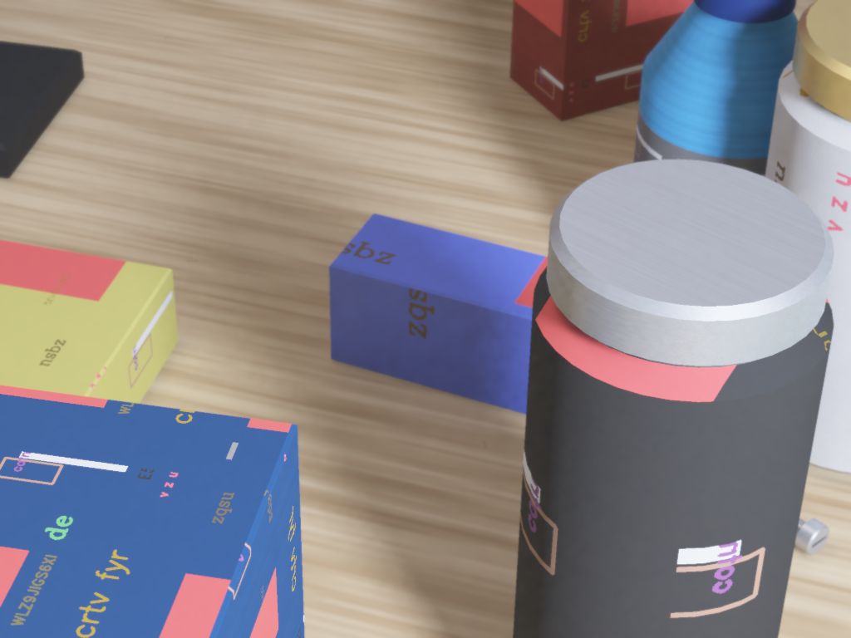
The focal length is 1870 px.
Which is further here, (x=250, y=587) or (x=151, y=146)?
(x=151, y=146)

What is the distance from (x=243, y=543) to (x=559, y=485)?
12.3 cm

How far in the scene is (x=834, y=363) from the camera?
0.519m

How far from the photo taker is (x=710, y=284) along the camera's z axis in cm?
36.8

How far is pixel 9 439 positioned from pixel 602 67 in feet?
1.412

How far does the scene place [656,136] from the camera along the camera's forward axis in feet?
1.826

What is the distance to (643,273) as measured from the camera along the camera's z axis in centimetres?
37.0

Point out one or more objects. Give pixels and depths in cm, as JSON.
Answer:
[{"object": "box", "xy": [435, 310], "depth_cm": 55.8}]

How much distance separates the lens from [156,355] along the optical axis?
575 mm

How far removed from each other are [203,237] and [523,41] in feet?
0.512

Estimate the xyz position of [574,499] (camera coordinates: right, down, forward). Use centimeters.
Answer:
(3.2, 3.8, 39.8)

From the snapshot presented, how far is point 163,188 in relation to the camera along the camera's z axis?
666mm

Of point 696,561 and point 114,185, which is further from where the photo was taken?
point 114,185

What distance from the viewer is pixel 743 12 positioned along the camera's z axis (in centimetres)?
53.2

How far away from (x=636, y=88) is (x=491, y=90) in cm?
5.6

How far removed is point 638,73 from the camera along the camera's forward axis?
71.3cm

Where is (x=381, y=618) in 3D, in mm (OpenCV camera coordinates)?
(-12, 80, 498)

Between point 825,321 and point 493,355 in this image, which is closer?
point 825,321
